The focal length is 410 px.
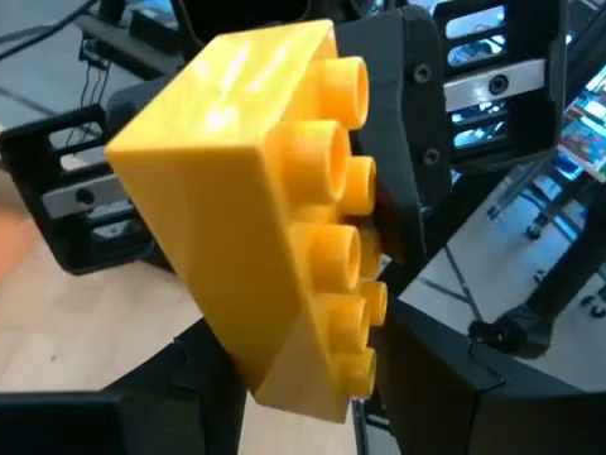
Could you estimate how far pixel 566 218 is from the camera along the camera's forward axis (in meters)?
4.351

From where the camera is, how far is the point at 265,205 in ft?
0.170

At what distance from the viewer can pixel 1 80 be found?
2.236 metres

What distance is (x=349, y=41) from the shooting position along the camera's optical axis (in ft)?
0.380

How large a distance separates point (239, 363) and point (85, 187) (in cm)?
9.4

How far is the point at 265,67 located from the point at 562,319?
4061 mm

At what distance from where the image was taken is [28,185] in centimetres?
13.0

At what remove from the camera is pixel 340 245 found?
61 mm

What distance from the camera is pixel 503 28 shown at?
13.8cm

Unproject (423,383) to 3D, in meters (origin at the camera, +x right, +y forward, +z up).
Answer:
(0.021, 0.074, -0.028)

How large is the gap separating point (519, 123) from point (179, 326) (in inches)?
18.96

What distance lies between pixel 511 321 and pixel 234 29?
0.716 meters

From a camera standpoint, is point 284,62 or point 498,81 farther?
point 498,81

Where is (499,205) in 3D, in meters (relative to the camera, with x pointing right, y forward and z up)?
(2.166, 4.726, 0.246)

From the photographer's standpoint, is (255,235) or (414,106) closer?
(255,235)

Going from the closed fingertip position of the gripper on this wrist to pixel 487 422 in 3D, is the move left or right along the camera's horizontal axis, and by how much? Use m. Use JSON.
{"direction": "right", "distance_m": 0.024}

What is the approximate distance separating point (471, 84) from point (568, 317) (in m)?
4.083

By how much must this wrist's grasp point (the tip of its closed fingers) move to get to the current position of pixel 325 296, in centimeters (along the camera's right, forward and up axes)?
(0.3, -4.1, 0.9)

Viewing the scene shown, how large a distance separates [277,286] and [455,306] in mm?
2970

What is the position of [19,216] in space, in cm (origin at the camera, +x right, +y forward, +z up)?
(-38.4, 51.9, 1.5)

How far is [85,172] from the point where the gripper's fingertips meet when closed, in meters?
0.092

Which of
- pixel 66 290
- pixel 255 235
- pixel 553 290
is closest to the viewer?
pixel 255 235

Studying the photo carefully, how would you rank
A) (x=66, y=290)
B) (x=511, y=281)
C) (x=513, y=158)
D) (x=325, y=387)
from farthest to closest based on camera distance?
(x=511, y=281) > (x=66, y=290) > (x=513, y=158) > (x=325, y=387)

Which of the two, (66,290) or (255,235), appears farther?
(66,290)

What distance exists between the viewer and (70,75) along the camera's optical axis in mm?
2653

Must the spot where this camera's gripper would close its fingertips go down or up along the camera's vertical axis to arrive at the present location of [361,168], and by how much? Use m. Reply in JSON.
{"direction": "up", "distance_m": 0.030}

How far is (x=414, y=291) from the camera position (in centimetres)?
270.2
